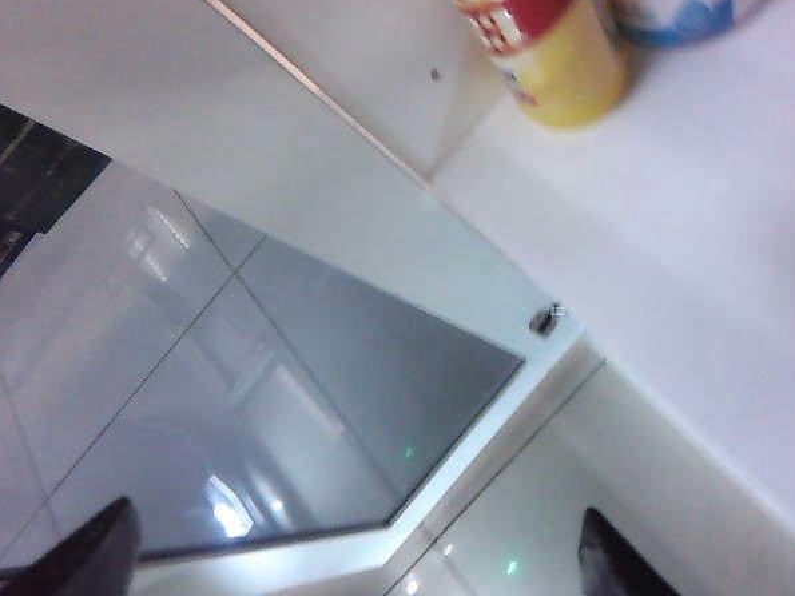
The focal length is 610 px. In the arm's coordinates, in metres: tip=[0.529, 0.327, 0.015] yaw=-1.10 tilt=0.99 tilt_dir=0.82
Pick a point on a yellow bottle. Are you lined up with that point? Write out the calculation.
Yellow bottle: at (533, 7)
Where the gripper would land if lowered vertically: (710, 505)
Offset right in the image: about 0.001 m
Offset up in the image: about 0.202 m
Image right, in the arm's axes = (cos(yaw), sin(yaw)) = (cos(-1.10), sin(-1.10)) = (0.454, -0.891)
Image up, in the arm's axes = (-sin(yaw), cos(yaw)) = (0.891, 0.454)
Move = offset right * image right + offset up * image up = 0.001 * (0.454, -0.891) + 0.202 * (0.891, 0.454) = (0.180, 0.091) m
New position = tip + move = (0.529, 0.327) + (0.180, 0.091) = (0.709, 0.418) m
Distance to move = sqrt(0.180^2 + 0.091^2) = 0.202 m
Lined up (within 0.02 m)? 0.202 >= 0.02, so no
